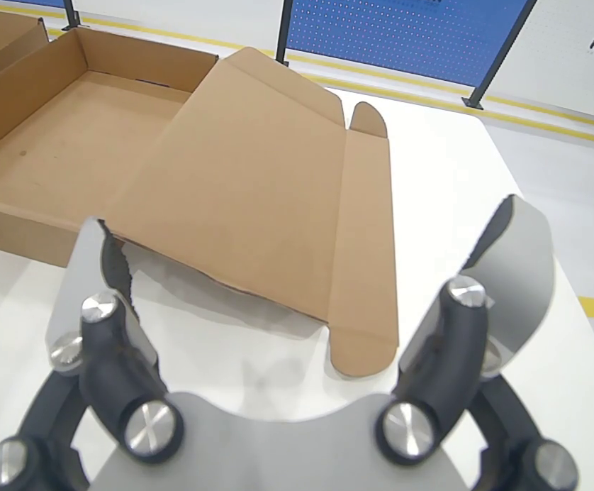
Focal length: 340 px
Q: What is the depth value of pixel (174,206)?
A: 28.1 centimetres
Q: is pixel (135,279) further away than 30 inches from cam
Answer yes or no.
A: no
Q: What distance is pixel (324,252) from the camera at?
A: 33.8 centimetres
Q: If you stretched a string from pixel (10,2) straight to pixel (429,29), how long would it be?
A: 290.0 centimetres
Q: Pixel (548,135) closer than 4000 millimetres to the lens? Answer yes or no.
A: yes
